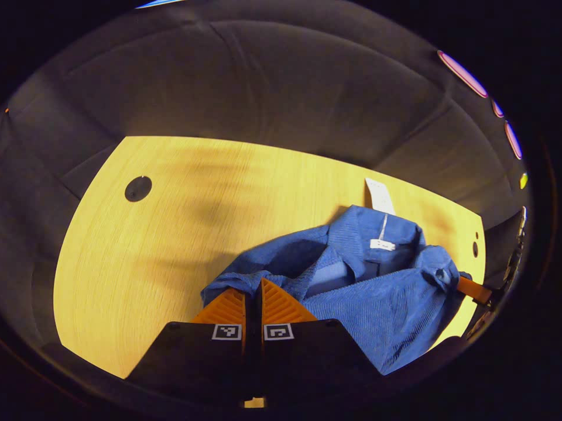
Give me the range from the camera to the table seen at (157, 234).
24.6 centimetres, roughly.
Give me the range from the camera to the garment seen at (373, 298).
20.7 centimetres, roughly.
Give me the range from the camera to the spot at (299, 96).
21.7 centimetres, roughly.
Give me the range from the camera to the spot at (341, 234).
25.7 centimetres, roughly.
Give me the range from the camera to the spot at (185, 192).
28.0 centimetres, roughly.
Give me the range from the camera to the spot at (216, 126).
28.2 centimetres, roughly.
